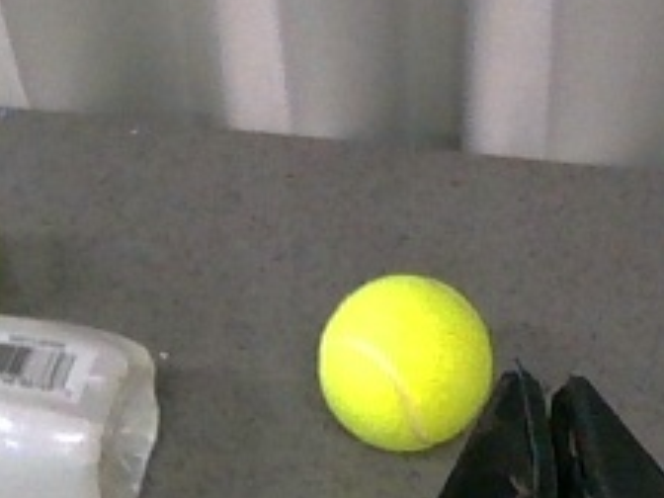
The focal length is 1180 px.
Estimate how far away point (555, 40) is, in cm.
61.5
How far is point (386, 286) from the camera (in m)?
0.466
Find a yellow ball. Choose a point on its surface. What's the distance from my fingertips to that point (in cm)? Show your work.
Where the fingertips would meet: at (515, 410), depth ≈ 10.0 cm
Yellow ball: at (404, 360), depth ≈ 44.6 cm
Ahead = object depth − fingertip depth = 44.6 − 10.0 = 34.6 cm
Right of the fingertips ≈ -1.5 cm
Down from the fingertips ≈ 5.9 cm
Total distance = √(ahead² + right² + down²) = √(34.6² + (-1.5)² + 5.9²) = 35.1 cm
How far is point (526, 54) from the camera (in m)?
0.628
